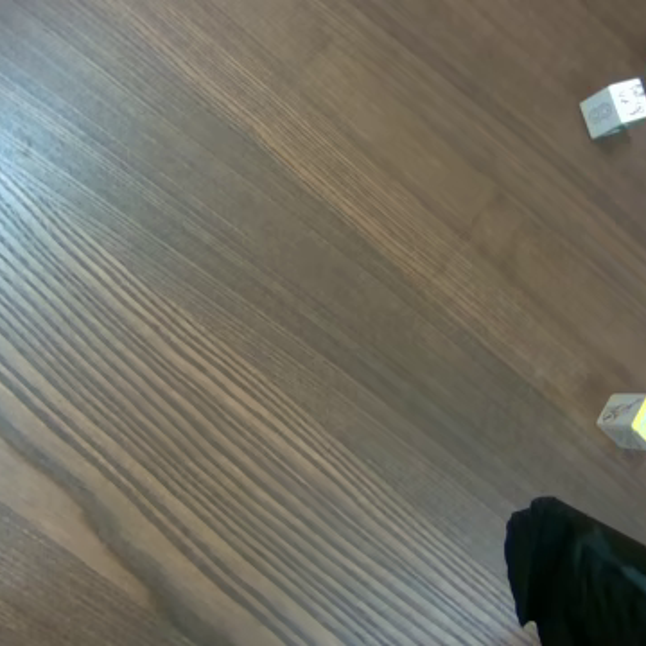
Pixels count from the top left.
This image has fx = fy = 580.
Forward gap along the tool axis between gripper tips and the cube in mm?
256

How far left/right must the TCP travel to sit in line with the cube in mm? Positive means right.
+272

